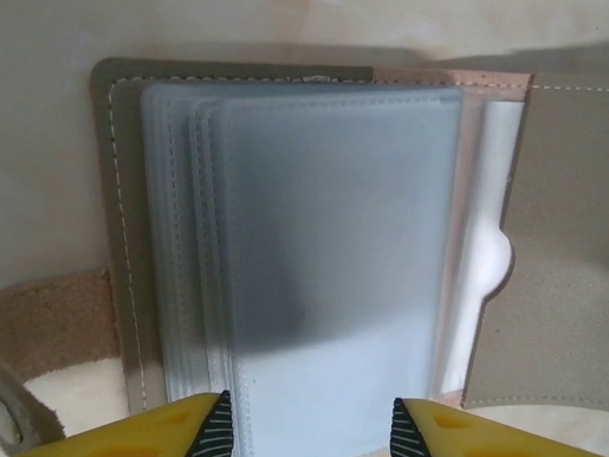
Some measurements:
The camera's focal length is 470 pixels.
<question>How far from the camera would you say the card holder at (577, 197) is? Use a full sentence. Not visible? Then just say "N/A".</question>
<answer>Measured from the camera, the card holder at (577, 197) is 5.1 inches away.</answer>
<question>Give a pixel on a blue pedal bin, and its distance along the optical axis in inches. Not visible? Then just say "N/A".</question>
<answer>N/A</answer>
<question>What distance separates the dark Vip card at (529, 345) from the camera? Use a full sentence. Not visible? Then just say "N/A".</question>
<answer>N/A</answer>
